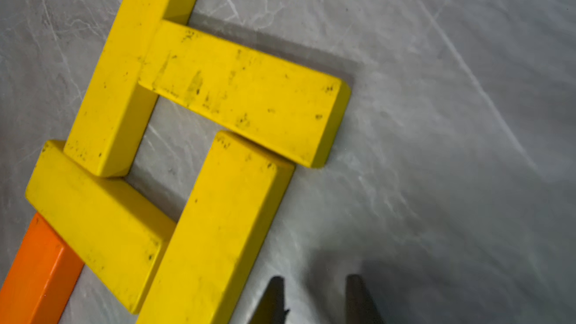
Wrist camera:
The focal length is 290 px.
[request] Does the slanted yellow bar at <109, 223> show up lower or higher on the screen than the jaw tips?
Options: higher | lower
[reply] higher
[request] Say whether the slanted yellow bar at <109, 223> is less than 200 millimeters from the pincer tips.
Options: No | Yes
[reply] Yes
